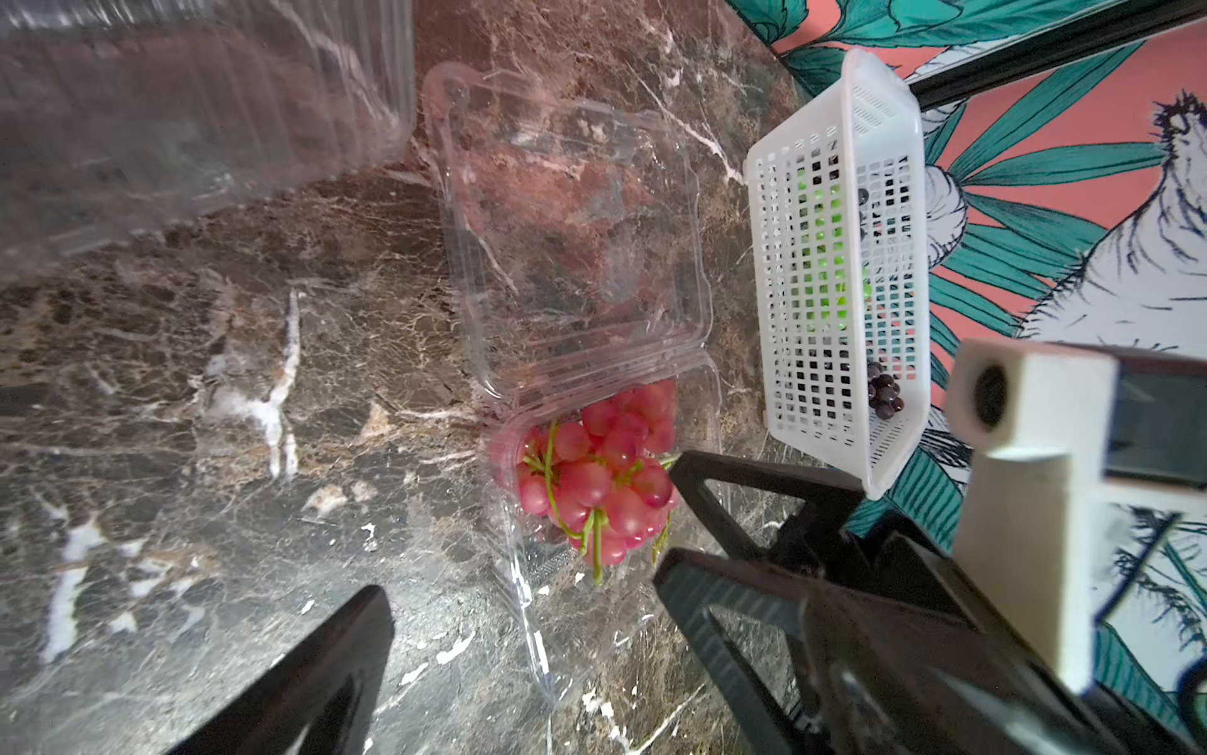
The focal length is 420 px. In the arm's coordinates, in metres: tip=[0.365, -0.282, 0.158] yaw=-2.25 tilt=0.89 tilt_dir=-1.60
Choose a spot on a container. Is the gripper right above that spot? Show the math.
Container: at (567, 182)
Where the gripper would land: (380, 490)
Error right in the image ≈ 0.108 m
Error up in the image ≈ 0.164 m
Image right, in the arm's axes = (cos(yaw), sin(yaw)) = (cos(-2.25), sin(-2.25)) = (-0.628, -0.778)
Image up, in the arm's axes = (-sin(yaw), cos(yaw)) = (0.778, -0.628)
Move = error right · image right + error up · image up = 0.108 · (-0.628, -0.778) + 0.164 · (0.778, -0.628) = (0.060, -0.187) m
New position = tip + move = (0.365, -0.282) + (0.060, -0.187) = (0.425, -0.469) m
Length of the move = √(0.060² + (-0.187)²) = 0.196 m
Lined up (within 0.02 m)? 0.196 ≥ 0.02, so no
